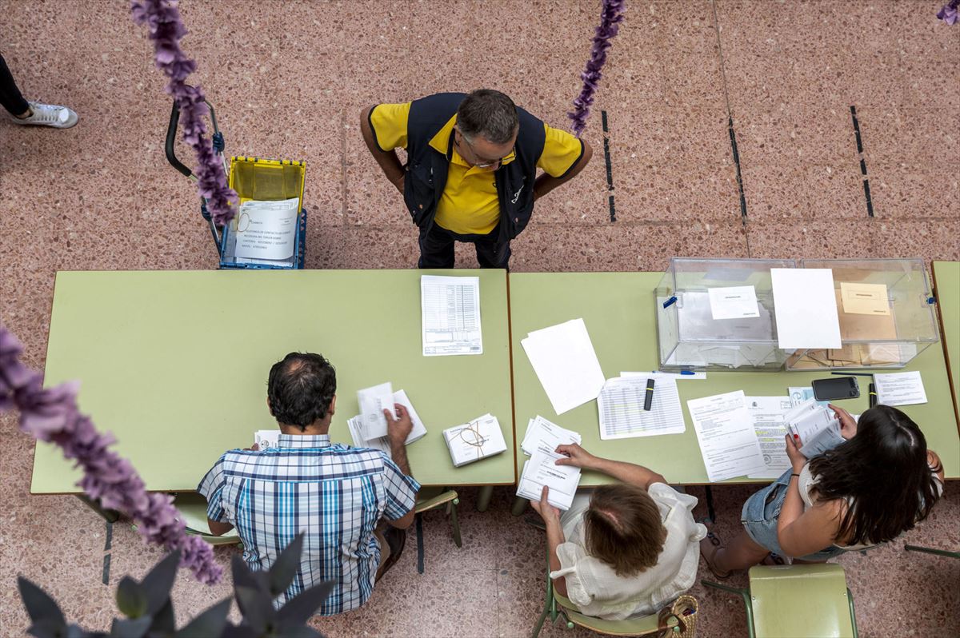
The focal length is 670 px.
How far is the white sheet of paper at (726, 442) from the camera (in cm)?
244.1
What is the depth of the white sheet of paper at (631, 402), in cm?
245.7
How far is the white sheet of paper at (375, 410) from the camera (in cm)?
235.2
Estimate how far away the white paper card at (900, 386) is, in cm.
251.0
